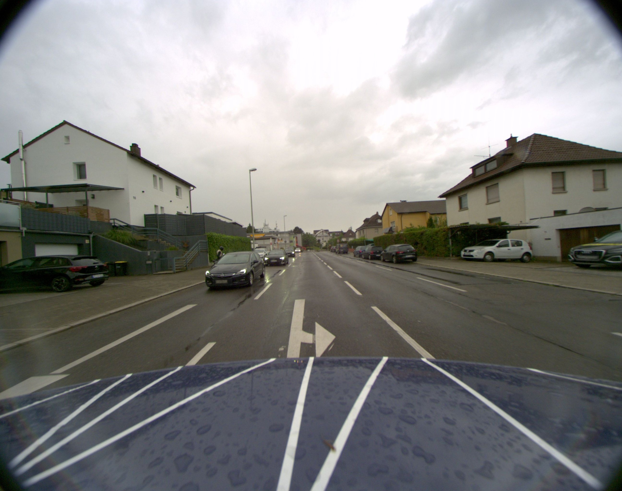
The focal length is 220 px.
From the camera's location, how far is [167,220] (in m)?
18.7

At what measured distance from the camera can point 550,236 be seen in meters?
14.7

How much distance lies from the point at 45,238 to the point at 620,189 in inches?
1465

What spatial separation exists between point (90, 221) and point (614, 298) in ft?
80.0

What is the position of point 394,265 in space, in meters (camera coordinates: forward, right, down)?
(16.33, 6.15, 1.31)

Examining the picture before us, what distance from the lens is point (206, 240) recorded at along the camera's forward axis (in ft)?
64.1

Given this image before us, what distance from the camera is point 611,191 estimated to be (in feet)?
52.4

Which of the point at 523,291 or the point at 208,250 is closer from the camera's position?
the point at 523,291

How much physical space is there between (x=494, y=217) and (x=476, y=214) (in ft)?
6.66

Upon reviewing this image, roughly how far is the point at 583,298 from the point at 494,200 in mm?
16097

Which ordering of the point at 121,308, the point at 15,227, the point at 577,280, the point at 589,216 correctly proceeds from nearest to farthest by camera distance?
the point at 121,308 < the point at 577,280 < the point at 15,227 < the point at 589,216

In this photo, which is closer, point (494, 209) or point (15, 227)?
point (15, 227)

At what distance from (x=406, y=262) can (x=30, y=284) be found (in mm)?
20711

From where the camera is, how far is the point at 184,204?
81.1ft

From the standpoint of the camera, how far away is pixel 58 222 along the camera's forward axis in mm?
12433

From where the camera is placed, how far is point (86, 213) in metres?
14.3

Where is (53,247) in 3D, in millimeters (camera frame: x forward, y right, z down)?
(12293, -14556, -3)

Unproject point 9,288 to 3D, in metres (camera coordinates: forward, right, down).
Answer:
(8.26, -11.43, 1.55)

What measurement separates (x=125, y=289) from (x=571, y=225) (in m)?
24.8

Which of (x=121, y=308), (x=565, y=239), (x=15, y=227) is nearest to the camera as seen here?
(x=121, y=308)

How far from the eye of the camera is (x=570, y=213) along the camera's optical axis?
1594 cm

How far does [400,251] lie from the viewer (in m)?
16.6

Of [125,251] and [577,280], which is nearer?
[577,280]
